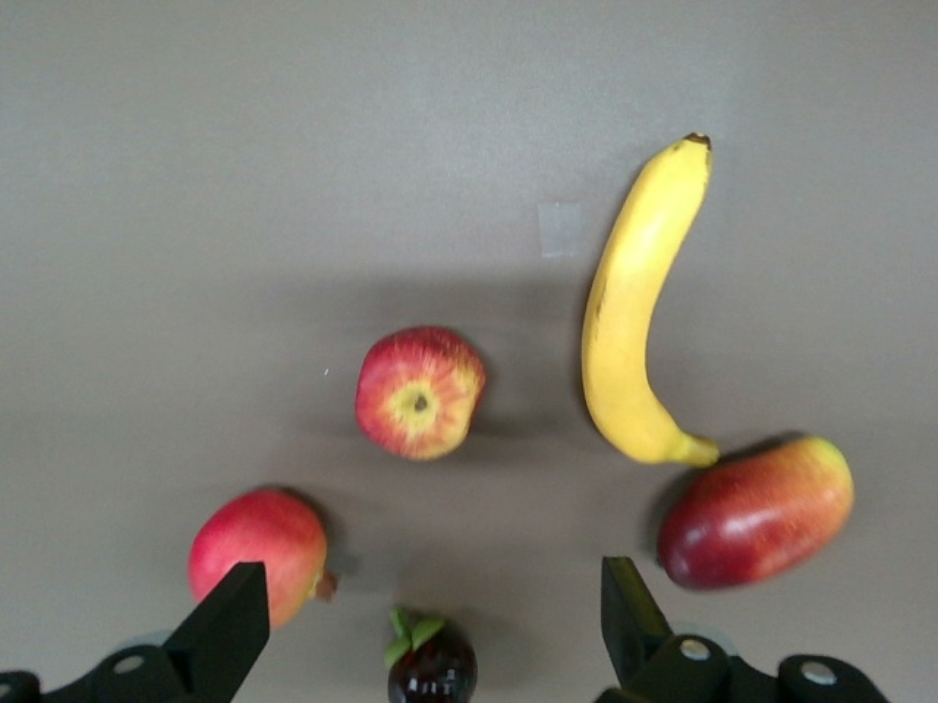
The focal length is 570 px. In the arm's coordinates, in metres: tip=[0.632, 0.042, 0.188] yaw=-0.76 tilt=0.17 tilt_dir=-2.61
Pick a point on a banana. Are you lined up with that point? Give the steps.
Banana: pixel (639, 315)
Going straight down, the gripper lands at: (464, 416)
Gap right in the image ≈ 0.092 m
Gap up in the image ≈ 0.045 m
Image right, in the arm's axes = (cos(yaw), sin(yaw)) = (cos(-0.76), sin(-0.76)) = (0.725, -0.689)
Image up, in the arm's axes = (-sin(yaw), cos(yaw)) = (0.689, 0.725)
Move = gap right × image right + gap up × image up = 0.092 × (0.725, -0.689) + 0.045 × (0.689, 0.725) = (0.098, -0.031) m
Target = tip + move = (0.632, 0.042) + (0.098, -0.031) = (0.730, 0.011) m
Length of the move = √(0.098² + (-0.031)²) = 0.103 m
Lined up (within 0.02 m)? 0.103 ≥ 0.02, so no
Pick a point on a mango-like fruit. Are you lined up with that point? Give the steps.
Mango-like fruit: pixel (755, 510)
Going straight down, the gripper lands at: (464, 416)
Gap right in the image ≈ 0.158 m
Gap up in the image ≈ -0.061 m
Image right, in the arm's axes = (cos(yaw), sin(yaw)) = (cos(-0.76), sin(-0.76)) = (0.725, -0.689)
Image up, in the arm's axes = (-sin(yaw), cos(yaw)) = (0.689, 0.725)
Move = gap right × image right + gap up × image up = 0.158 × (0.725, -0.689) + (-0.061) × (0.689, 0.725) = (0.073, -0.153) m
Target = tip + move = (0.632, 0.042) + (0.073, -0.153) = (0.705, -0.111) m
Length of the move = √(0.073² + (-0.153)²) = 0.170 m
Lined up (within 0.02 m)? 0.170 ≥ 0.02, so no
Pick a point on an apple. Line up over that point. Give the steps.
Apple: pixel (419, 393)
Going straight down, the gripper lands at: (464, 416)
Gap right in the image ≈ -0.023 m
Gap up in the image ≈ 0.013 m
Image right, in the arm's axes = (cos(yaw), sin(yaw)) = (cos(-0.76), sin(-0.76)) = (0.725, -0.689)
Image up, in the arm's axes = (-sin(yaw), cos(yaw)) = (0.689, 0.725)
Move = gap right × image right + gap up × image up = -0.023 × (0.725, -0.689) + 0.013 × (0.689, 0.725) = (-0.008, 0.025) m
Target = tip + move = (0.632, 0.042) + (-0.008, 0.025) = (0.624, 0.067) m
Length of the move = √((-0.008)² + 0.025²) = 0.026 m
Already lined up (within 0.02 m)? 0.026 ≥ 0.02, so no
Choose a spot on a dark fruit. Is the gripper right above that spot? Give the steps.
Dark fruit: pixel (431, 667)
Going straight down, the gripper lands at: (464, 416)
Gap right in the image ≈ -0.026 m
Gap up in the image ≈ -0.171 m
Image right, in the arm's axes = (cos(yaw), sin(yaw)) = (cos(-0.76), sin(-0.76)) = (0.725, -0.689)
Image up, in the arm's axes = (-sin(yaw), cos(yaw)) = (0.689, 0.725)
Move = gap right × image right + gap up × image up = -0.026 × (0.725, -0.689) + (-0.171) × (0.689, 0.725) = (-0.137, -0.106) m
Target = tip + move = (0.632, 0.042) + (-0.137, -0.106) = (0.495, -0.064) m
Length of the move = √((-0.137)² + (-0.106)²) = 0.173 m
Lined up (within 0.02 m)? 0.173 ≥ 0.02, so no
